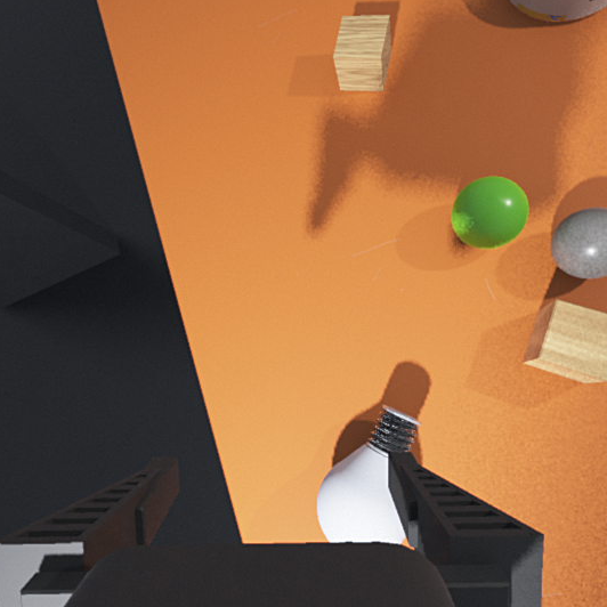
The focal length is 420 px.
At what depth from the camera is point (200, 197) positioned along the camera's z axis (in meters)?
0.351

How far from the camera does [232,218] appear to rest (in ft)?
1.113

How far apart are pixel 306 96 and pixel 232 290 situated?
17.3 centimetres

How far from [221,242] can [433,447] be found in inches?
8.54

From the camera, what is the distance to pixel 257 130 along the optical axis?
0.352 m

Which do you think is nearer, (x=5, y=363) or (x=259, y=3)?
(x=259, y=3)

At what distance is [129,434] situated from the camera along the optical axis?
131.3 centimetres

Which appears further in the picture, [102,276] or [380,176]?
[102,276]

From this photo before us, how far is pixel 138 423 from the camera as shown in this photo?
131.3 cm

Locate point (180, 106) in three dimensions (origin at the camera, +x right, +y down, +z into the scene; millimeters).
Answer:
(-110, -176, 376)

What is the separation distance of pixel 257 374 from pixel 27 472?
4.792 ft

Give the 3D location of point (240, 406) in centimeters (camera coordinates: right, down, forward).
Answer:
(-4.6, 7.5, 30.4)

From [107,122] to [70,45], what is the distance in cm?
46.3

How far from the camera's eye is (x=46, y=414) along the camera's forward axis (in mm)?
1400

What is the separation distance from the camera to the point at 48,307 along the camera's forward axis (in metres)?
1.491

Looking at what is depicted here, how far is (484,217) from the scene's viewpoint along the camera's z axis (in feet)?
0.819

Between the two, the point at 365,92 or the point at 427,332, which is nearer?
the point at 427,332
